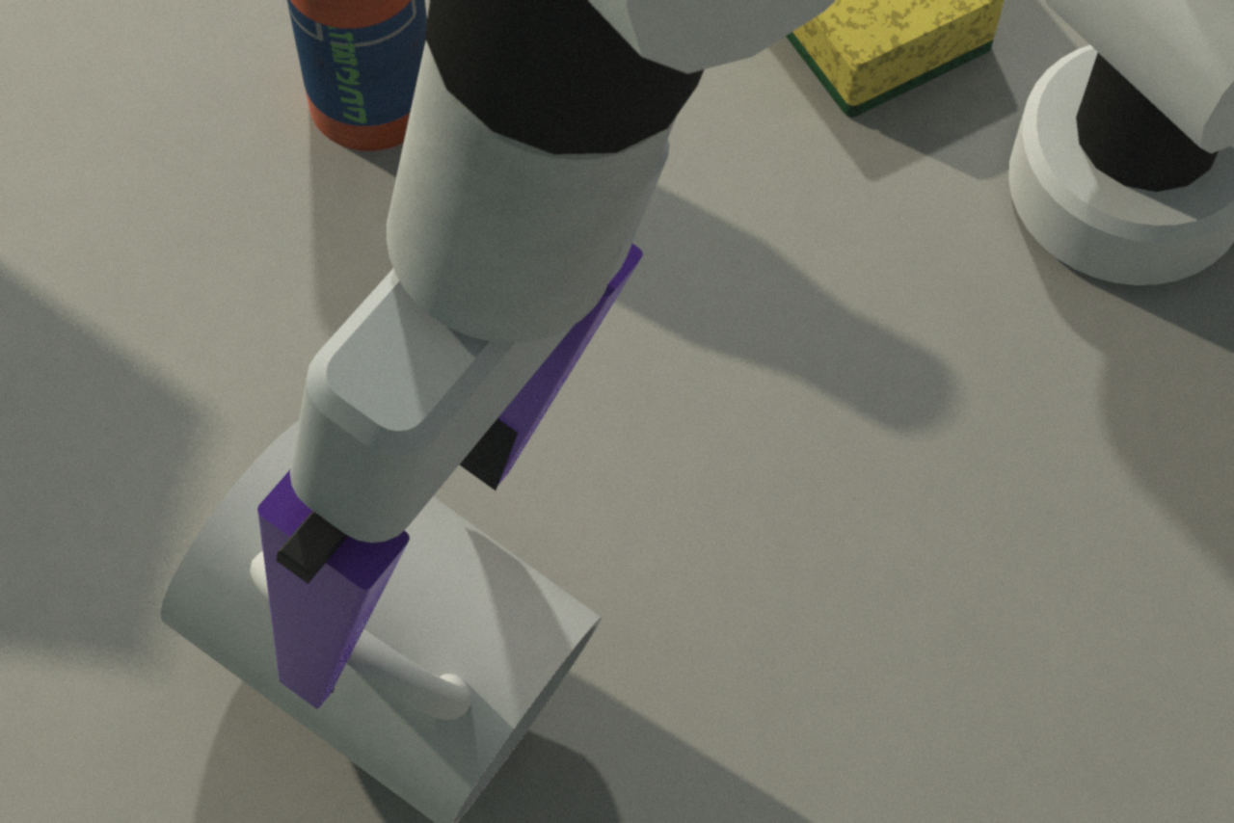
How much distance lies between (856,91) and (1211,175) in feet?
0.402

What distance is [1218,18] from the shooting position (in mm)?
624

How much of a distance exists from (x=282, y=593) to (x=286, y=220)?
0.887 ft

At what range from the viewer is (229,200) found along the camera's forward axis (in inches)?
29.34

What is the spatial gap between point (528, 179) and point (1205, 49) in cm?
32.5

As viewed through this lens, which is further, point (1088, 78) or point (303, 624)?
point (1088, 78)

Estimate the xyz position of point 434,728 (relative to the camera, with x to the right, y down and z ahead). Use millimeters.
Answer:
(-49, 85, 581)

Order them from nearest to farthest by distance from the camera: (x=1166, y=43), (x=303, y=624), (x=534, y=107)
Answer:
(x=534, y=107), (x=303, y=624), (x=1166, y=43)

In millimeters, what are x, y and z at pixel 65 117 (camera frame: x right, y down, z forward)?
(-193, -103, 761)

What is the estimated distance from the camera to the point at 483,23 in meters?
0.339

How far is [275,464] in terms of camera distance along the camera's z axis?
0.594 meters

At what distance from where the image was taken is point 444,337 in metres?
0.422

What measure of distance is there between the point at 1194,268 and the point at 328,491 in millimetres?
387

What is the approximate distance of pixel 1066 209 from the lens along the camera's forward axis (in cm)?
70.9

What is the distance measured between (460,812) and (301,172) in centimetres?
24.4

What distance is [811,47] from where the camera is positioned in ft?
2.500

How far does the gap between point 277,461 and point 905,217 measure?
0.256 metres

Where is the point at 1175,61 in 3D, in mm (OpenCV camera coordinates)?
(163, -102, 635)

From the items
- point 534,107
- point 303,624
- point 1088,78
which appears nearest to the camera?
point 534,107

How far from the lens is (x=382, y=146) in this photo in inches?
29.65

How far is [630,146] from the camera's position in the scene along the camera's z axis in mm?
362

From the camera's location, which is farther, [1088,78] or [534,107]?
[1088,78]
